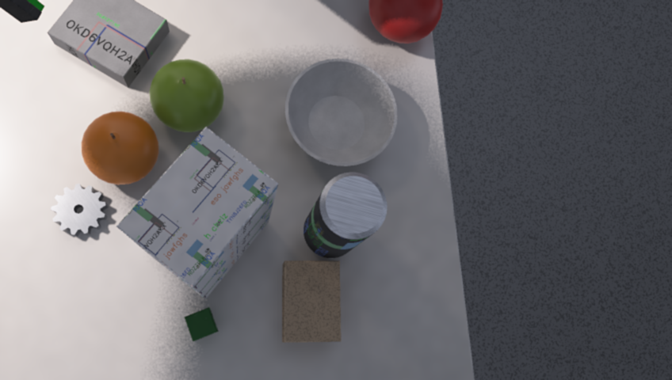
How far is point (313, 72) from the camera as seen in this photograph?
1.978ft

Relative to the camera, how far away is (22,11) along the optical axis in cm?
39.7

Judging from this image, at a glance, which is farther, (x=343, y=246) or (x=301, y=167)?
(x=301, y=167)

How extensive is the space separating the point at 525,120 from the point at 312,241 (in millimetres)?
1110

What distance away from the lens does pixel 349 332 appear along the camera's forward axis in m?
0.581

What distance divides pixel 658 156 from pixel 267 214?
1.357 meters

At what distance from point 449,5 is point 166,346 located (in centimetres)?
126.2

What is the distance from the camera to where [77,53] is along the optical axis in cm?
58.6

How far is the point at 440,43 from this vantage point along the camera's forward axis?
60.49 inches

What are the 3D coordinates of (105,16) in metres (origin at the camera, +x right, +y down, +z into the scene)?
(-0.220, -0.166, 0.587)

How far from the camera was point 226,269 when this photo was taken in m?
0.543

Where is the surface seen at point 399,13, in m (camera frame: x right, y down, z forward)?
(0.062, -0.172, 0.598)

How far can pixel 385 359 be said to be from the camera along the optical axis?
0.580 meters

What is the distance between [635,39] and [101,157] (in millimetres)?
1529

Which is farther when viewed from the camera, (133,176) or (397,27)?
(397,27)

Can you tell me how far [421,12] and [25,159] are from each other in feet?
1.311

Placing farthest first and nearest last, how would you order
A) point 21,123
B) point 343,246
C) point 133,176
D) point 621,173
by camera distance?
point 621,173 > point 21,123 > point 133,176 > point 343,246

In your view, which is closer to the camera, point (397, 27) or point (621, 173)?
point (397, 27)

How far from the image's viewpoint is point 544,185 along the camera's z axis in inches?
58.76

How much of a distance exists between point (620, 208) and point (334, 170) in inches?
44.84

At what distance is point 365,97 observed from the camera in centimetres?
62.4

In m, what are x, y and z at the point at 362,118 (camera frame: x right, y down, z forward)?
(0.027, -0.073, 0.627)

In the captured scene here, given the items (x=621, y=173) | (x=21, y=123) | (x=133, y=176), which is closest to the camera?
(x=133, y=176)
